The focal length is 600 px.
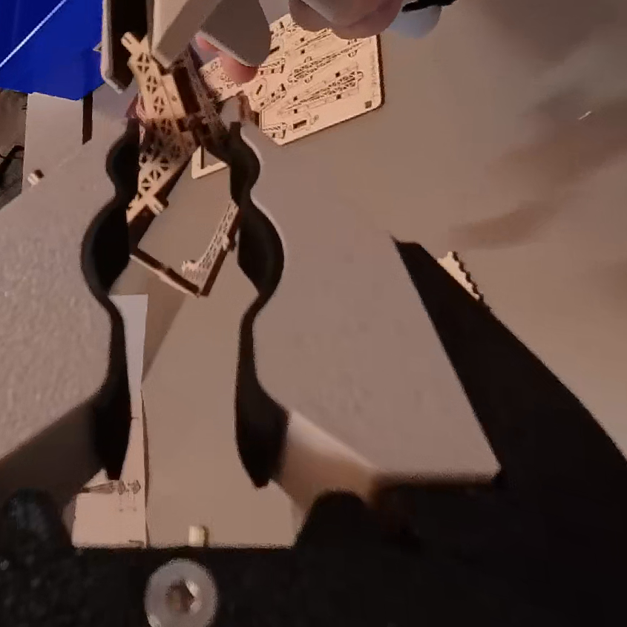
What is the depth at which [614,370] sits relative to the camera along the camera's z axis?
9.83 inches

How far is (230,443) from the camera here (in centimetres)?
38.0

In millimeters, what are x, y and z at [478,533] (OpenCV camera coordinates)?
(15, 20, 69)

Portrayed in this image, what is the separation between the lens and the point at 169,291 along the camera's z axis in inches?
17.08

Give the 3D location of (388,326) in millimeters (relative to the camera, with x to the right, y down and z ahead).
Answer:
(9, 0, 87)

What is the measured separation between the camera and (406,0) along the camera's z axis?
0.704ft

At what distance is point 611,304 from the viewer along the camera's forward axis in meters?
0.251

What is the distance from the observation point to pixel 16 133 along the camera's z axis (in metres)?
2.627

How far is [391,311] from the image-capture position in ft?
0.293

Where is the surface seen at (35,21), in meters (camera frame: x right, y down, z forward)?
(-0.294, -0.309, 0.543)

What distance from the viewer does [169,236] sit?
44.0 cm

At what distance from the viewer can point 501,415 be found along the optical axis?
7.9cm
